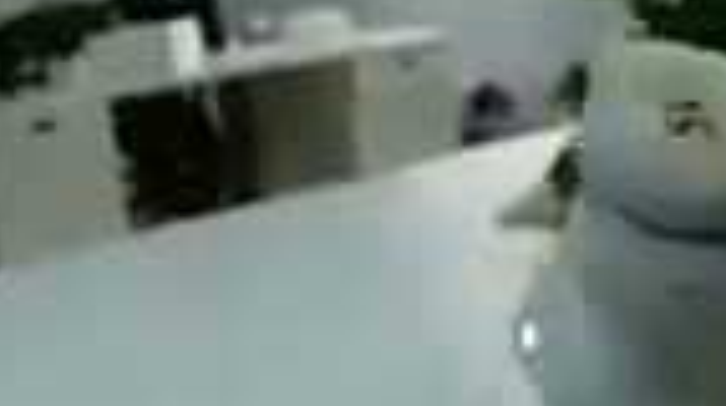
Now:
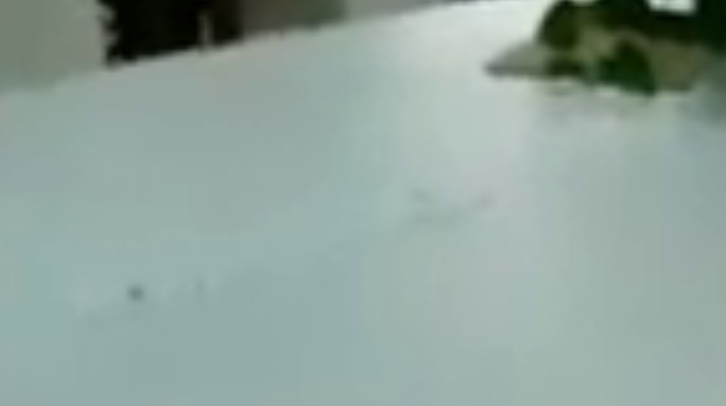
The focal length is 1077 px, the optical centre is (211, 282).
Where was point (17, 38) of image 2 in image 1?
[36, 199]
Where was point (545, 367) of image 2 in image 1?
out of view
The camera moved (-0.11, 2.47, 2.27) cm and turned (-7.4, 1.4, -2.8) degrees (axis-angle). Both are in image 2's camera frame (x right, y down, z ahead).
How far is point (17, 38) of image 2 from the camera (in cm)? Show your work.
Same point in image 1: (36, 199)
Lens distortion: too large to triangulate
Estimated depth ≈ 299.3 cm
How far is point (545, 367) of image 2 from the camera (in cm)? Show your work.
Same point in image 1: out of view, so can't triangulate
Estimated depth ≈ 49.8 cm
